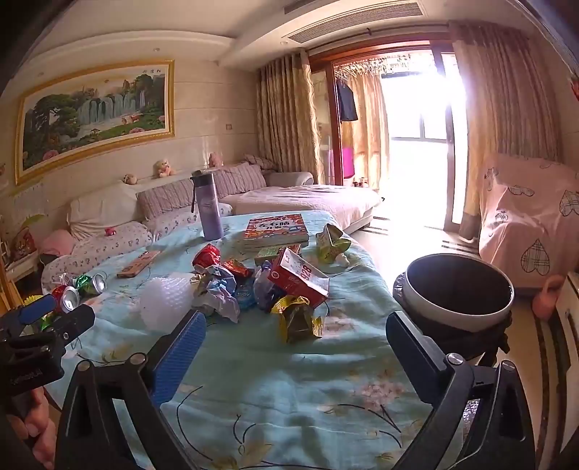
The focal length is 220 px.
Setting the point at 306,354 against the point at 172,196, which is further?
the point at 172,196

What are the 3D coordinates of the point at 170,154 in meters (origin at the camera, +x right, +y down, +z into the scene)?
(-1.407, -1.072, 2.100)

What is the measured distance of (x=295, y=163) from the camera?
8.760ft

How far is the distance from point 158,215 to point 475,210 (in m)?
2.863

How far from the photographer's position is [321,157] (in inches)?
99.77

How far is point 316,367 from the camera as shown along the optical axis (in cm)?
21.0

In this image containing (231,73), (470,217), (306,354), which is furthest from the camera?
(231,73)

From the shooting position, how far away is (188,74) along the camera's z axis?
189.4 cm

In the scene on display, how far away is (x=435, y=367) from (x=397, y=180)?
12.241 ft

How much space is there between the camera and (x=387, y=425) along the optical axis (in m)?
0.134

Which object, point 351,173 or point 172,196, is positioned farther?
point 351,173

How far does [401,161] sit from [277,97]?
2.126 meters

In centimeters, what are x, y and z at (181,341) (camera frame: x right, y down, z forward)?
(-4.8, 4.0, 8.1)

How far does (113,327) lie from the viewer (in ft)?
0.885

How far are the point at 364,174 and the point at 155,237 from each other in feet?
10.787

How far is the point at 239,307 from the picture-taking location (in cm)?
31.4

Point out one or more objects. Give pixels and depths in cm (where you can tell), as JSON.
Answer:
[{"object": "yellow wrapper", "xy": [298, 320], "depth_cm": 24.2}, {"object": "covered chair", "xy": [532, 224]}, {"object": "bin", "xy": [457, 291], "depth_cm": 35.5}]

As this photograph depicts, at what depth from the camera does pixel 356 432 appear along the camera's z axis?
0.441 ft
